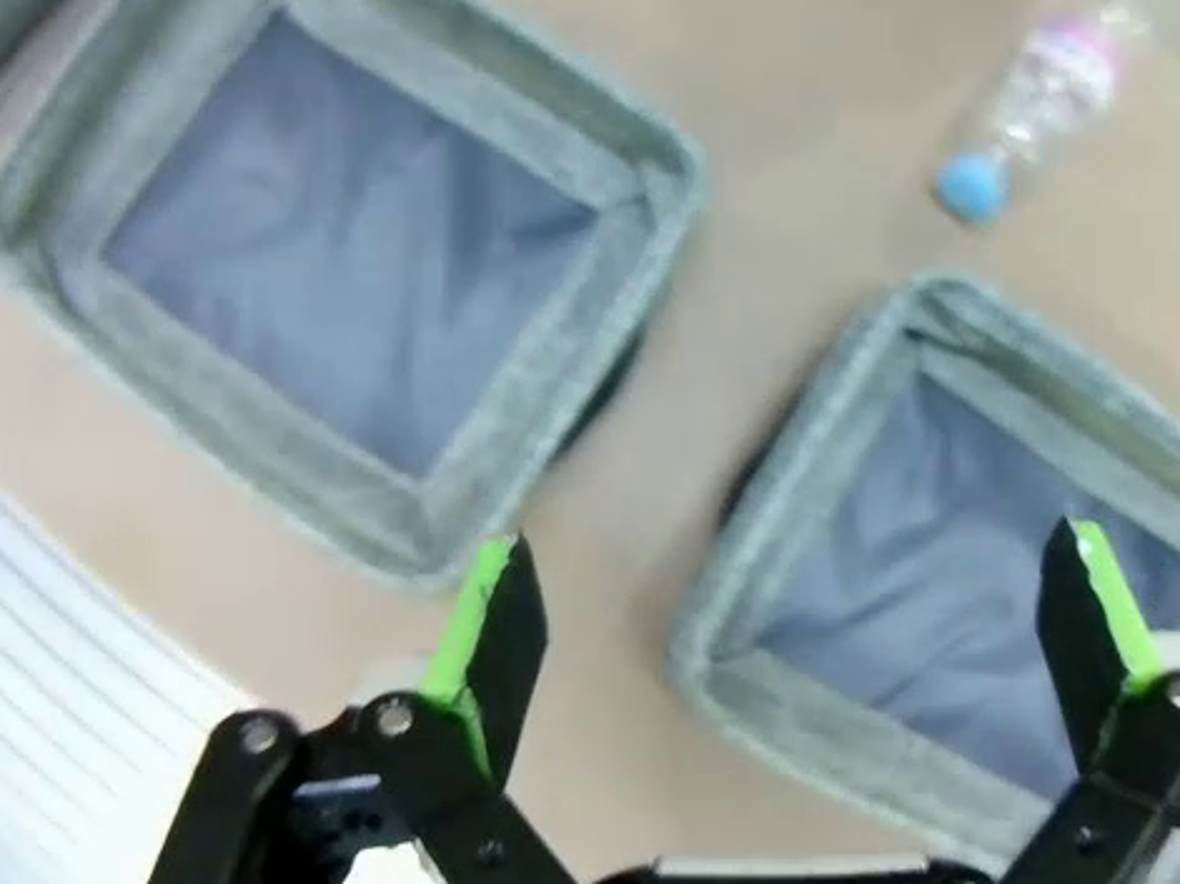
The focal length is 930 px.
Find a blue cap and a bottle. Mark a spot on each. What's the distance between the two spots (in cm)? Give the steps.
Blue cap: pixel (973, 186), depth ≈ 44.3 cm
Bottle: pixel (1060, 81), depth ≈ 45.1 cm
Gap across the image ≈ 8.0 cm
Depth gap = 45.1 - 44.3 = 0.8 cm
Total distance = √(gap across the image² + depth gap²) = √(8.0² + 0.8²) = 8.0 cm
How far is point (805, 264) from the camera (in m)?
0.457
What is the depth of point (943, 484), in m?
0.442
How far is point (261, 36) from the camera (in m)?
0.422
